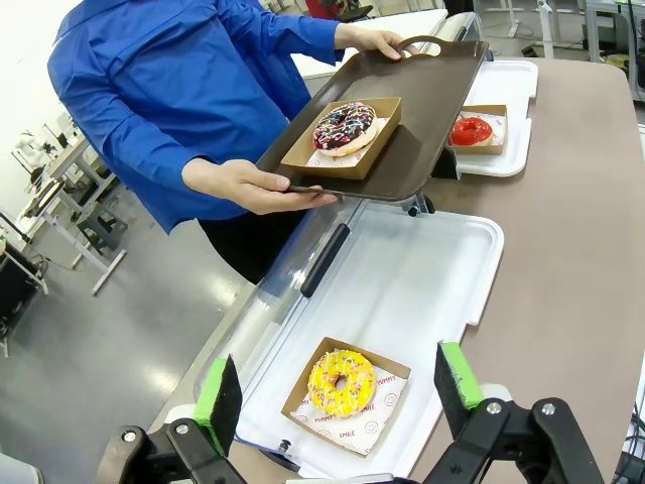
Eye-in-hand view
In three-dimensional space, how far apart are the point at (395, 215) and the point at (140, 292)? Roughly is fine. Tell me briefly. Answer: 2.4 m
How much is the distance from the point at (515, 166) to the point at (362, 457)? Roughly is fine. Tell me briefly. Answer: roughly 0.5 m
Any idea how far the point at (63, 221) is from the point at (501, 26)? Roughly is fine. Tell me briefly. Answer: Around 5.8 m.
The point at (362, 457) — depth? Roughly is fine. Tell me briefly. Answer: I'd say 0.4 m.
Camera-to-point at (501, 26) range? Roughly is fine. Tell me briefly. Answer: Its depth is about 2.9 m.
How far into the scene is the point at (395, 215), counting from the camera? Roughly is fine. Tell me briefly. Answer: 0.6 m or so.
